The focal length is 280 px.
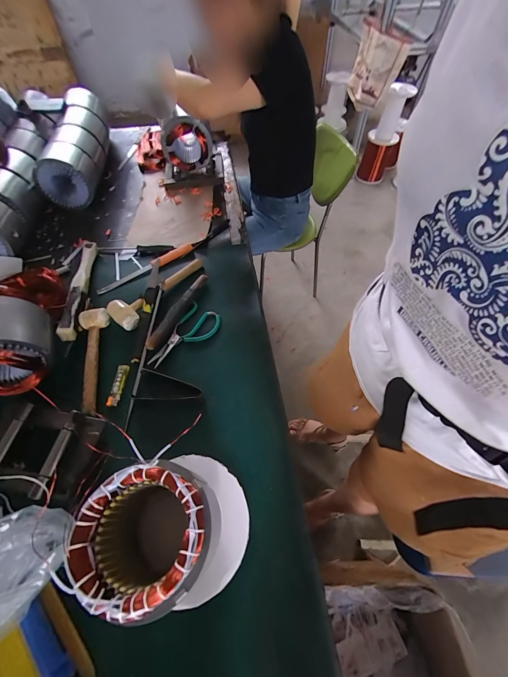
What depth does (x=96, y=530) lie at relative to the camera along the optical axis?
0.332 meters

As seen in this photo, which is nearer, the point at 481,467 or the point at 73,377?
the point at 481,467

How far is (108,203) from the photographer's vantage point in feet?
3.254

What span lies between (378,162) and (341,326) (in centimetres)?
167.7

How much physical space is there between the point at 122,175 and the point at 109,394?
3.243 feet

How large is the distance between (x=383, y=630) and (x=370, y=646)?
54 millimetres

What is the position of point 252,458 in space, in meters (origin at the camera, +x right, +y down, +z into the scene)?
(-0.004, 0.248, 0.576)

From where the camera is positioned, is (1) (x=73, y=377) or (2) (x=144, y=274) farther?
(2) (x=144, y=274)

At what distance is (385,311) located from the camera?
29.5cm

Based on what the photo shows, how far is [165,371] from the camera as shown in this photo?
590mm

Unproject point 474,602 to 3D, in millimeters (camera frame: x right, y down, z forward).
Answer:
(768, 922, 974)

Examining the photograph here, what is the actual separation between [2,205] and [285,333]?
1246 millimetres

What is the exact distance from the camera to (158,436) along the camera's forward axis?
544 mm

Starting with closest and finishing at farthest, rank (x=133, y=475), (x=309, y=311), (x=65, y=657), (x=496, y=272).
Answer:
1. (x=496, y=272)
2. (x=133, y=475)
3. (x=65, y=657)
4. (x=309, y=311)

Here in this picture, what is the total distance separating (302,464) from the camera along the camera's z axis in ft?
4.064

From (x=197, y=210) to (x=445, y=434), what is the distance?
925 mm

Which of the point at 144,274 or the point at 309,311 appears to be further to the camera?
the point at 309,311

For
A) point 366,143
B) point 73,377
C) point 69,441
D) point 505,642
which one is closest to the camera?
point 69,441

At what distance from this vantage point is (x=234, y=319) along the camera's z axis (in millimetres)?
677

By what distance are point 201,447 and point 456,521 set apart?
1.364ft

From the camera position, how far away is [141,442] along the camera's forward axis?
0.530 metres

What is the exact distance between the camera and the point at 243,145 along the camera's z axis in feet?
4.136

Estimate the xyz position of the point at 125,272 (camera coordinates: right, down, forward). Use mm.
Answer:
(-353, -180, 768)
